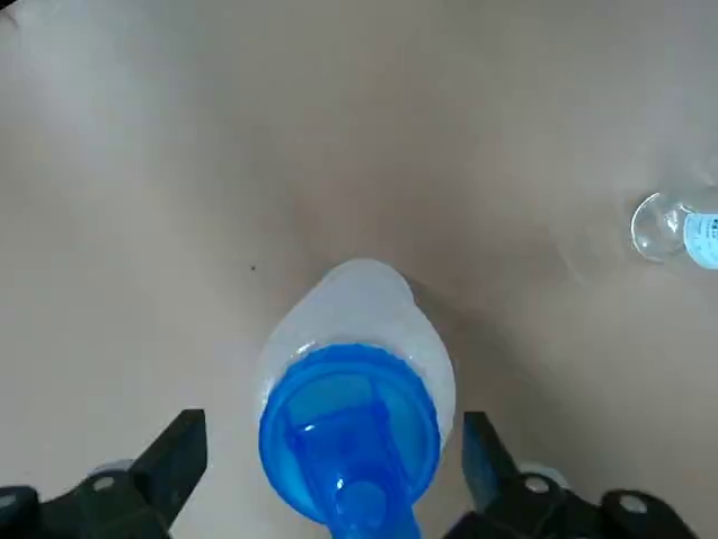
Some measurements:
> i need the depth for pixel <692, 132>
365 mm.
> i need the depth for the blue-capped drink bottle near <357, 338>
159 mm.
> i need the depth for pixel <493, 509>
86 mm.
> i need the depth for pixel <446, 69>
367 mm.
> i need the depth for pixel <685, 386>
383 mm.
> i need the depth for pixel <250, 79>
374 mm.
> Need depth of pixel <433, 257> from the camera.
381 mm.
